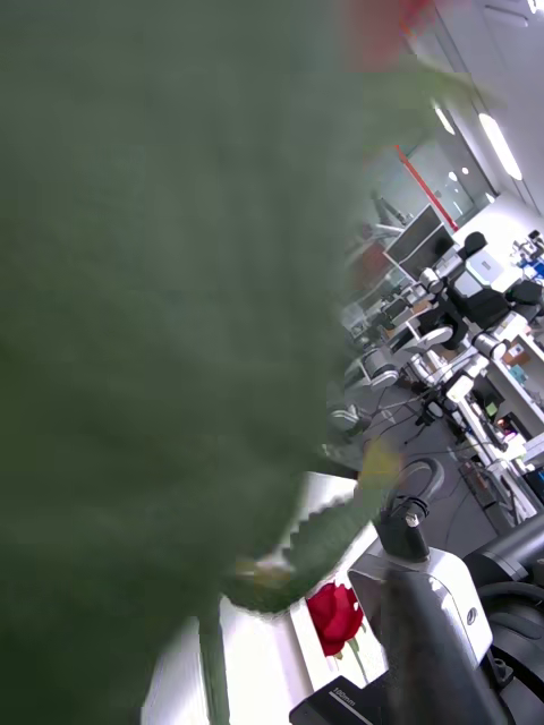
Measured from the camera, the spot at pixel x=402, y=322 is 7.8 ft away.
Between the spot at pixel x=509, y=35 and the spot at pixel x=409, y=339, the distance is 12.6 ft.
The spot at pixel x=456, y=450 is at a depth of 16.1 ft.
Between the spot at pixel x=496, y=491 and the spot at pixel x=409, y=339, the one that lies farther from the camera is the spot at pixel x=496, y=491.
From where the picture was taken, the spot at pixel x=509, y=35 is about 13.6 ft away.
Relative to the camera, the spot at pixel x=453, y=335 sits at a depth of 7.2 ft.
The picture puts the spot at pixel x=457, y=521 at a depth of 12.0 ft.
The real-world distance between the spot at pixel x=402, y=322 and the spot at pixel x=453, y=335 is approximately 0.9 ft.
